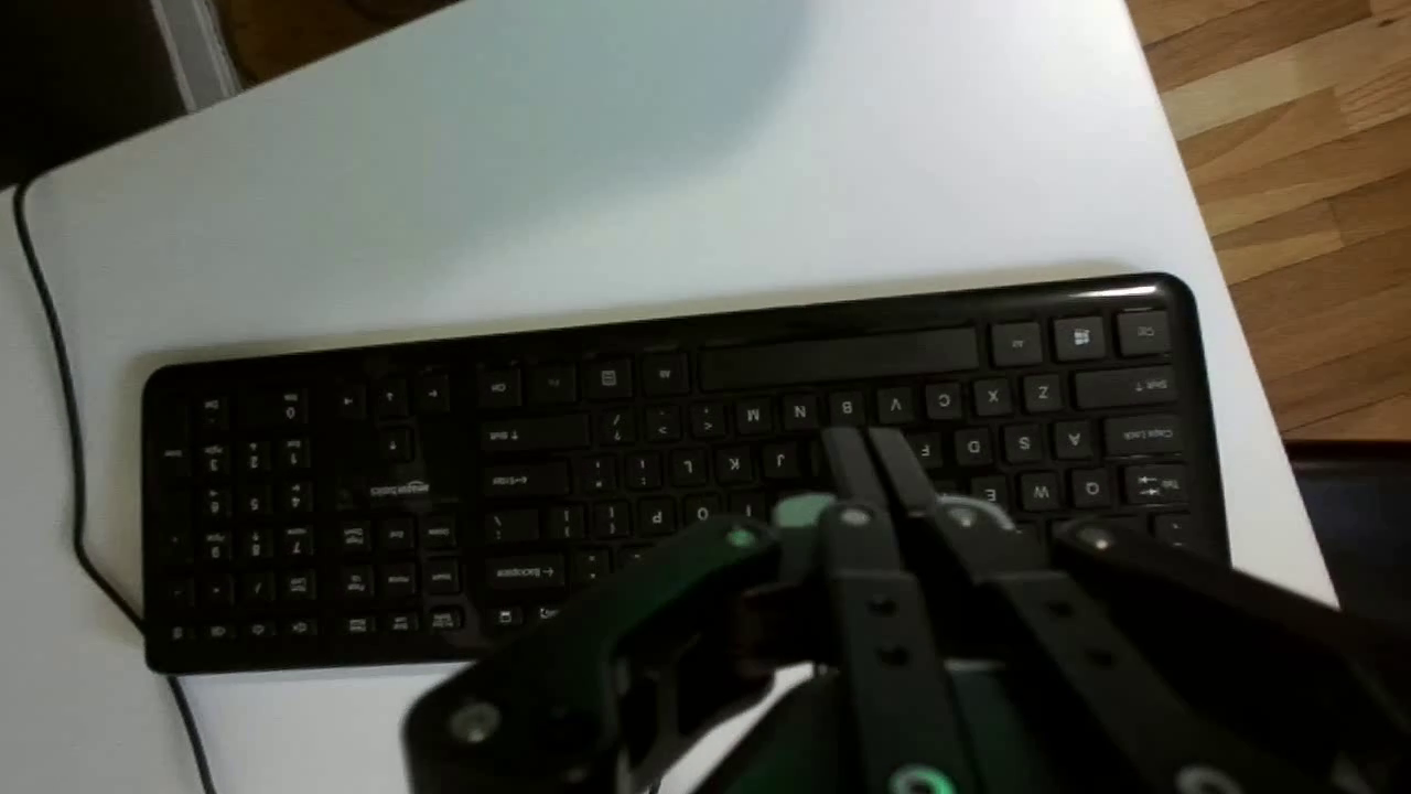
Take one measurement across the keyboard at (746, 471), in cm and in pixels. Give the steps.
Physical size ≈ 45.3 cm
Endpoints: (142, 528), (1213, 427)
Apparent size = √((1213 − 142)² + (528 − 427)²) = 1076 px
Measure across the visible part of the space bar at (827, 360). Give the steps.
Physical size ≈ 11.1 cm
Endpoints: (700, 371), (977, 348)
Apparent size = √((977 − 700)² + (371 − 348)²) = 278 px
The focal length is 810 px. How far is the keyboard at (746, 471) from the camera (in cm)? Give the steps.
Depth = focal length × physical size / apparent size = 810 × 45.3 / 1076 = 34.1 cm
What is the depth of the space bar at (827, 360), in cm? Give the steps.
Depth = focal length × physical size / apparent size = 810 × 11.1 / 278 = 32.3 cm
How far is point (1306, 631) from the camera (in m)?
0.10
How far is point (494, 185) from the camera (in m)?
0.36
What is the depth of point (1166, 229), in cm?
32.6
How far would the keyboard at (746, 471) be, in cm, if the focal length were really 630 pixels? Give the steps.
Depth = focal length × physical size / apparent size = 630 × 45.3 / 1076 = 26.5 cm
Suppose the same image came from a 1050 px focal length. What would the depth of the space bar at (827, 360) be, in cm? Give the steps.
Depth = focal length × physical size / apparent size = 1050 × 11.1 / 278 = 41.9 cm
